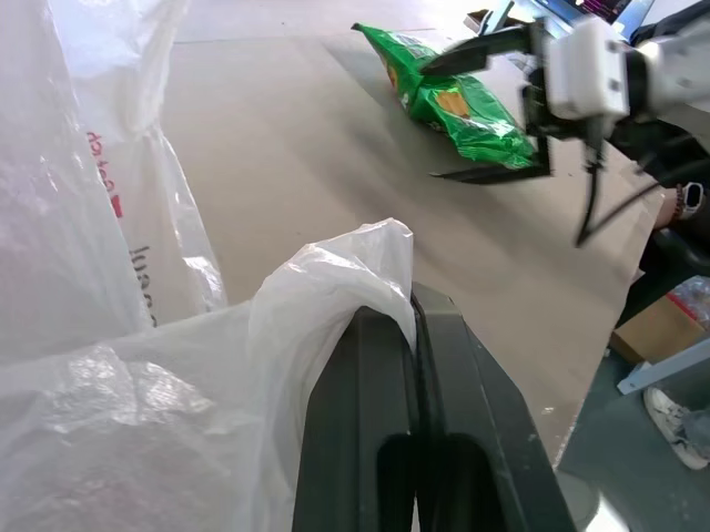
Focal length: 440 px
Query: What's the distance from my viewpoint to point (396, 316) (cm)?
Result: 7 cm or so.
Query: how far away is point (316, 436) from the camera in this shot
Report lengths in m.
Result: Approximately 0.06 m.
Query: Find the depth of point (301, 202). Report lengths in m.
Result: Around 0.27 m.
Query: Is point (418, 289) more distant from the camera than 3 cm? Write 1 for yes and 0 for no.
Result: 1
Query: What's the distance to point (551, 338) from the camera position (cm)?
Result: Approximately 29 cm.
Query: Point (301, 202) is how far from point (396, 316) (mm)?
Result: ~212 mm
